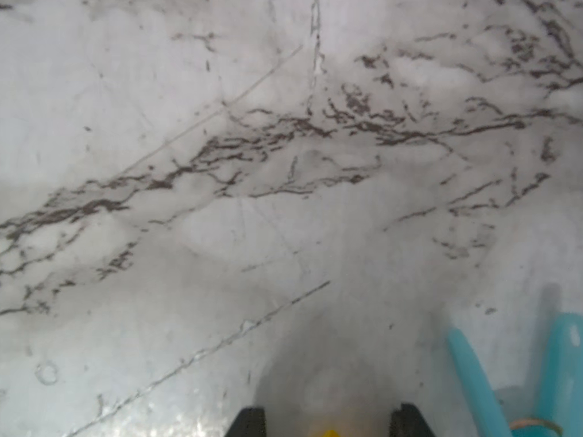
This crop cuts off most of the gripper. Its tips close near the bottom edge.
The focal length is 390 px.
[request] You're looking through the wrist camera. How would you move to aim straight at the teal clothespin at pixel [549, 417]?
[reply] Right: 5.3 centimeters, up: 0.5 centimeters.
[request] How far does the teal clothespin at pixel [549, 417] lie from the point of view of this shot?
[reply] 9.4 centimeters.
